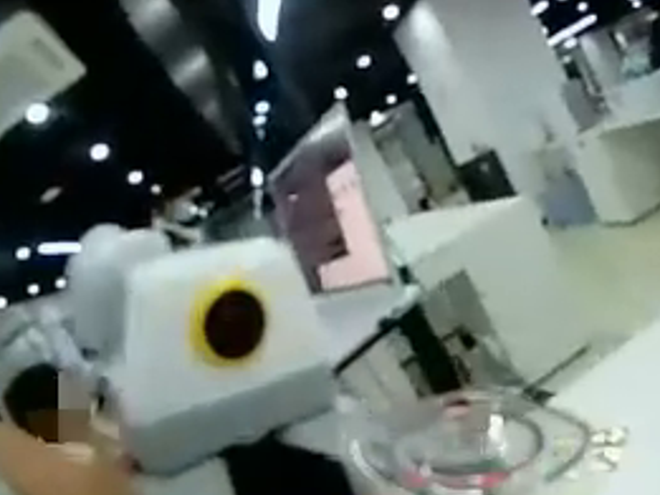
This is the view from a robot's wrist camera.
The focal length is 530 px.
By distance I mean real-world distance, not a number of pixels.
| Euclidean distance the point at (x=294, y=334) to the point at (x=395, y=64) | 571 cm. |
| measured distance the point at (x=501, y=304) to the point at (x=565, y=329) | 34 cm. |
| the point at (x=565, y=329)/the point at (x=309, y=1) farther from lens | The point at (x=309, y=1). |
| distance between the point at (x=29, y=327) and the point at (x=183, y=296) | 638 cm. |
